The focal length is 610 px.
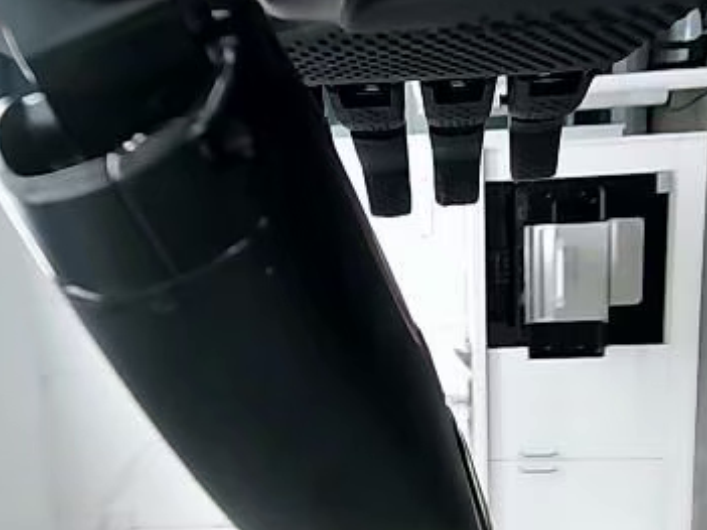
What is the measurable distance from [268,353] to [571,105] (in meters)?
0.100

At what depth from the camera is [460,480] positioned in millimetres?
80

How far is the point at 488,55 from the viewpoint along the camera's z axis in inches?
3.21

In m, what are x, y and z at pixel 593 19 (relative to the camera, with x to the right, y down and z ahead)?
(0.026, -0.027, 0.065)

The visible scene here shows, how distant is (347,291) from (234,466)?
2.4 centimetres

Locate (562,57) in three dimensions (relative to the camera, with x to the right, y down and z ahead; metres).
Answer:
(0.028, -0.027, 0.080)

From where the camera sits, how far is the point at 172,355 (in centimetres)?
6.2

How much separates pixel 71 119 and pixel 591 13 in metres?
0.052

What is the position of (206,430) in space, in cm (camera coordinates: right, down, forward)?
(-1.6, 1.8, 6.7)

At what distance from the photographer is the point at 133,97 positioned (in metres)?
0.056

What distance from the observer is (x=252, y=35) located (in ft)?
0.187

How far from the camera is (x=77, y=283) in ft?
0.199

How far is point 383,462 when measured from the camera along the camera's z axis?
0.071 metres

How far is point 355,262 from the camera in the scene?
0.064m

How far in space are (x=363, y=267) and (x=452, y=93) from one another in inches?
2.93

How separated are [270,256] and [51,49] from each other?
2.5cm

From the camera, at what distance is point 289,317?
6.1 centimetres

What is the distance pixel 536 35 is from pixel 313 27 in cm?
2.6
